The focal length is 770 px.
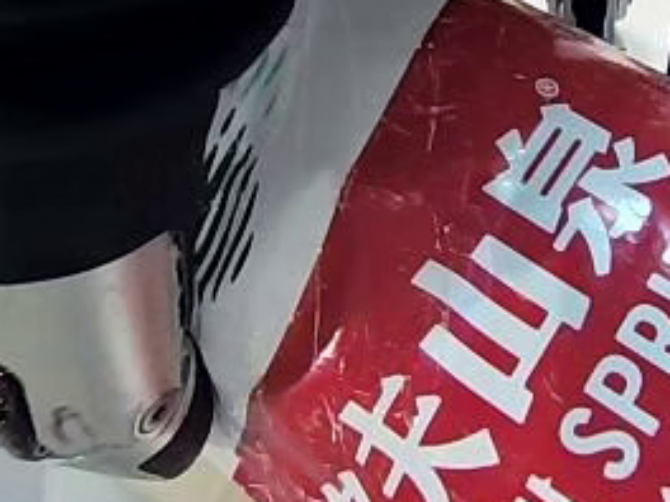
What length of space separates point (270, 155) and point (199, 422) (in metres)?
0.034

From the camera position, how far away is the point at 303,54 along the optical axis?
8.9 cm

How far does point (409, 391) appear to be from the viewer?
7.9 cm

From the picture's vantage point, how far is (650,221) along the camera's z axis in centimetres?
7.3

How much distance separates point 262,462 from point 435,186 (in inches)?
1.51

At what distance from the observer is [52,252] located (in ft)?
0.234

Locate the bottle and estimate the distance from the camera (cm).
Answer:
(666,338), 7.2 cm

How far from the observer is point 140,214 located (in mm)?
71

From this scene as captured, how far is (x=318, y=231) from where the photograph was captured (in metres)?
0.084

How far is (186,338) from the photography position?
0.093m

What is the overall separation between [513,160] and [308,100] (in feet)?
0.081

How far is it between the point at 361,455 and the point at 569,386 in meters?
0.023

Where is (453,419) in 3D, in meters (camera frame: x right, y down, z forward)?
(0.012, 0.016, 0.078)

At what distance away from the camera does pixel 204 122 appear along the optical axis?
0.069 m

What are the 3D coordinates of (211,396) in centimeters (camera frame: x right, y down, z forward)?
(-1.4, 1.7, 9.8)

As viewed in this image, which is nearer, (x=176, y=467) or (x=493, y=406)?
(x=493, y=406)
